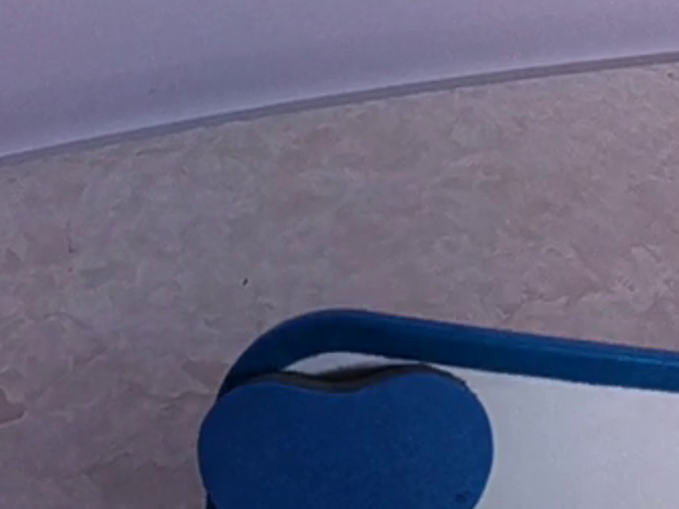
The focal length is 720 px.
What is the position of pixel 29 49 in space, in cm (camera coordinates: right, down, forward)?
(-20.4, -13.3, 42.8)

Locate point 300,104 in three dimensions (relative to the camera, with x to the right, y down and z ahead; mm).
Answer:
(-29, -113, 534)

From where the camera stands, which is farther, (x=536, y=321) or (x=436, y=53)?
(x=436, y=53)

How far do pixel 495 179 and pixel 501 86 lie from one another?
0.12 meters

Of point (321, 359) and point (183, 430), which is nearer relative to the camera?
point (321, 359)

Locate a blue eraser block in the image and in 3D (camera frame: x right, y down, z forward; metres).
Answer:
(343, 477), at (0.000, 0.028, 0.088)

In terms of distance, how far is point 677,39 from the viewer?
653 mm

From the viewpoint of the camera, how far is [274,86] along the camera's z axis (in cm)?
52.2

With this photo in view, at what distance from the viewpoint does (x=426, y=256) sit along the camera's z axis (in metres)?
0.40

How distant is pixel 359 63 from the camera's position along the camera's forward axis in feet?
1.77

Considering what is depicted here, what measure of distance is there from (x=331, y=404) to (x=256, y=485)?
0.01 metres

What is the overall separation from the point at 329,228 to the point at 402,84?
20.4cm

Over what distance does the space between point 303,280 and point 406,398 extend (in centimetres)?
29.3

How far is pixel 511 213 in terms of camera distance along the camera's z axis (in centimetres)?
43.2

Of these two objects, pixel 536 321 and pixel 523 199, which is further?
pixel 523 199

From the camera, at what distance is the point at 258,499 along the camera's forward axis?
0.09 meters

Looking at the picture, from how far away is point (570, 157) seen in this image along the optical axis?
0.48 metres

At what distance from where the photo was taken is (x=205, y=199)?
424 mm
